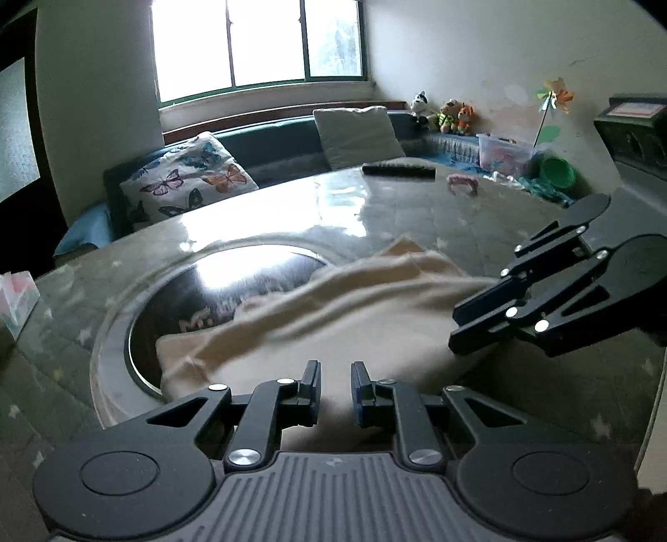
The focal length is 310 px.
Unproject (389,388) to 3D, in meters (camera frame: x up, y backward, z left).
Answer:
(-0.034, -0.107, -0.019)

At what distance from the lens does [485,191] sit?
0.541 metres

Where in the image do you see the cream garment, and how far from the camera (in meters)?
[317,321], 0.243 meters

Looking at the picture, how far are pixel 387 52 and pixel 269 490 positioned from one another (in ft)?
10.596

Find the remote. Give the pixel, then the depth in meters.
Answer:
(398,170), 0.637 meters

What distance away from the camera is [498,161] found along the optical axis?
1.637m

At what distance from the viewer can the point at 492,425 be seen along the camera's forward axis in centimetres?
7.8

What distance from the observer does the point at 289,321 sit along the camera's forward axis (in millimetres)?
248

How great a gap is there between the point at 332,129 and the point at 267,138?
43.1cm

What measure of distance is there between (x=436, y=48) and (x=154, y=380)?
2.781 meters

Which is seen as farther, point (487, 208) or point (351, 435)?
point (487, 208)

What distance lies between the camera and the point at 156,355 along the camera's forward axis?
250 mm

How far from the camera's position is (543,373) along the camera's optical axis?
19.8 centimetres

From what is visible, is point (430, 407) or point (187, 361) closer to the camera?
point (430, 407)

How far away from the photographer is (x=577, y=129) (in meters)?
1.256

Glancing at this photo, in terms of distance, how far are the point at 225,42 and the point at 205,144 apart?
4.536 ft

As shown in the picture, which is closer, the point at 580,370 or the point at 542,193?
the point at 580,370

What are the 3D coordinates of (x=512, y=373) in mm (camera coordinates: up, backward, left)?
(-61, -204, -134)

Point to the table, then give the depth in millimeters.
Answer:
(259, 217), 478 millimeters

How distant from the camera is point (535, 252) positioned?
0.177 m
